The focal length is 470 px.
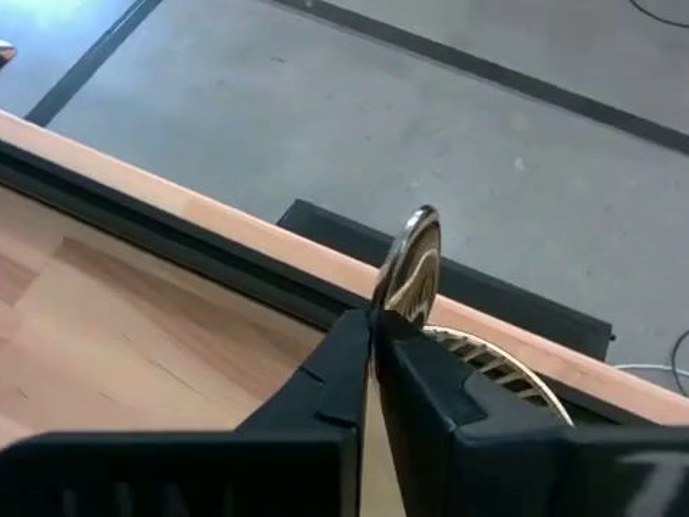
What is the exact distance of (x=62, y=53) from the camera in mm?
1497

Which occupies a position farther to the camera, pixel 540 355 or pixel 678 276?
pixel 678 276

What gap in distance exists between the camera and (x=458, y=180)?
4.396 feet

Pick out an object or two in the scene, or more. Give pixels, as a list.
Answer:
- spoon (409, 273)

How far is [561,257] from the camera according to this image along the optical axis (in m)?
1.255

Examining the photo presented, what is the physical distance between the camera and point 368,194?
4.303 feet

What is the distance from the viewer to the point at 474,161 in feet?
4.484

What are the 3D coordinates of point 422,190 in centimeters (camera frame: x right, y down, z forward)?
(21.8, -19.1, 132.1)

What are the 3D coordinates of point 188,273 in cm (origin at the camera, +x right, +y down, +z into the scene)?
(-8.6, 0.8, 25.7)

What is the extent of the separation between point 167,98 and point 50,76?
0.395 metres

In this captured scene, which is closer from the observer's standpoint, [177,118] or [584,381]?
[584,381]

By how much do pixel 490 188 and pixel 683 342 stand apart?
617 mm

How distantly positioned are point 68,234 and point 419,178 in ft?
3.791

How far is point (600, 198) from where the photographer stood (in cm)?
133.5

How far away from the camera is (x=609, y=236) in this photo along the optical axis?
128.7 cm

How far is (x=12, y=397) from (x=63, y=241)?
0.085 meters

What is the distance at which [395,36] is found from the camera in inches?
61.73

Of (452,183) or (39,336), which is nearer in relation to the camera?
(39,336)
